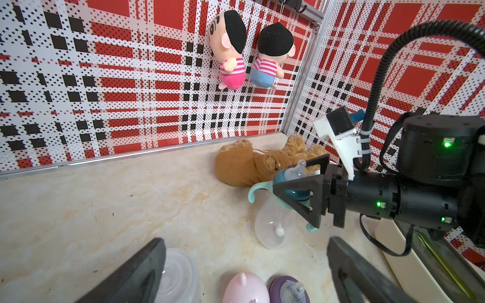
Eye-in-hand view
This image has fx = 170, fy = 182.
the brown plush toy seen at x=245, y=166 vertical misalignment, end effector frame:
5.3 in down
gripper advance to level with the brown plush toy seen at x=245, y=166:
11.5 in
